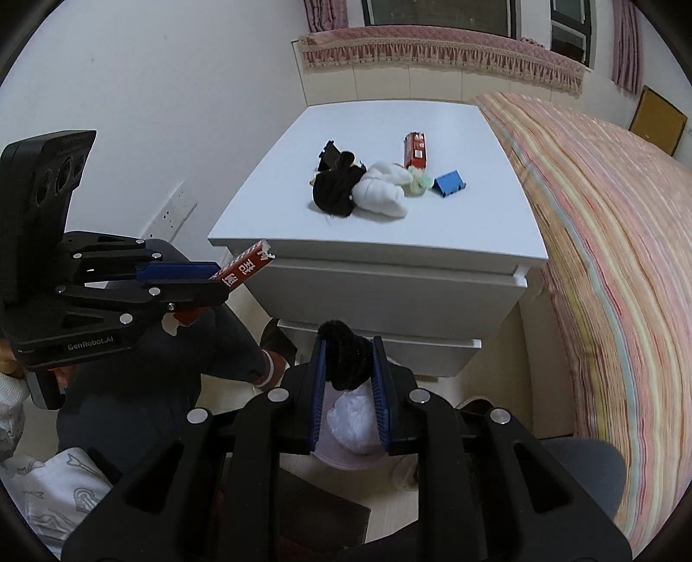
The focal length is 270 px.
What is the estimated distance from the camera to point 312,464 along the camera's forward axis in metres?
0.505

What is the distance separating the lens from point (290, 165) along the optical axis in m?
0.320

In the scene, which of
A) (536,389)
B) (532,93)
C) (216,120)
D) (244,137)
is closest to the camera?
(536,389)

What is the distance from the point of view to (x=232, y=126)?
0.784 m

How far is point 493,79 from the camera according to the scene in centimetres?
109.8

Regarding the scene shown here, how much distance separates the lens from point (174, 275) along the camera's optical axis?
0.145 meters

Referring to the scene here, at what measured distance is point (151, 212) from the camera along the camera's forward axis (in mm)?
508

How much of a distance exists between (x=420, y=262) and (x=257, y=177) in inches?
9.25

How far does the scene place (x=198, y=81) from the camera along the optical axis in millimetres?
548

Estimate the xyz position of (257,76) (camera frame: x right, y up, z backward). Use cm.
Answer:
(-39.8, 89.9, -86.6)

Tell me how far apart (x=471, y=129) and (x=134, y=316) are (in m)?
0.448

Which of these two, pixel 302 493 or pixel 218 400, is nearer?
pixel 302 493

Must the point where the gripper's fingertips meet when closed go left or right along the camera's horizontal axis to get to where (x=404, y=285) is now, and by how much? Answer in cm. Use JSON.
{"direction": "right", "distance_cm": 5.6}

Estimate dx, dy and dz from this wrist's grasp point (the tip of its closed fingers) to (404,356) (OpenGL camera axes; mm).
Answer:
(99, -99, -323)

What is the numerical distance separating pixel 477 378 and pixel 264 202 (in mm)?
574

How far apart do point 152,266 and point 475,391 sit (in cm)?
63.4

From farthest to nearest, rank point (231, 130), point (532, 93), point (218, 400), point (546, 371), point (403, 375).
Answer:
point (532, 93) > point (231, 130) > point (218, 400) > point (546, 371) > point (403, 375)

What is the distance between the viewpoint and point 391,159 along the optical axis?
0.966 feet

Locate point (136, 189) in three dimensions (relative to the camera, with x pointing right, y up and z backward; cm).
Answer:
(-49.6, 21.3, -44.6)

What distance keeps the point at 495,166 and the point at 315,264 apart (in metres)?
0.248

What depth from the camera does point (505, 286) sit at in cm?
23.2

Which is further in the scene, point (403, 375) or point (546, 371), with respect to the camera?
point (546, 371)

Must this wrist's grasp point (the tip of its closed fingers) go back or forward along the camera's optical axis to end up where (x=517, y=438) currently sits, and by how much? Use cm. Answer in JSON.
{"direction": "back", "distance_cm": 7.6}

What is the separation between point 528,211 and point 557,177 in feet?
1.097

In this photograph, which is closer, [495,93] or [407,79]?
[495,93]

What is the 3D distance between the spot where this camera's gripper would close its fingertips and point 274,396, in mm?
59

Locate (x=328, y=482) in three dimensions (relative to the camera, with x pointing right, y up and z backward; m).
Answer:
(-0.044, -0.459, -0.475)
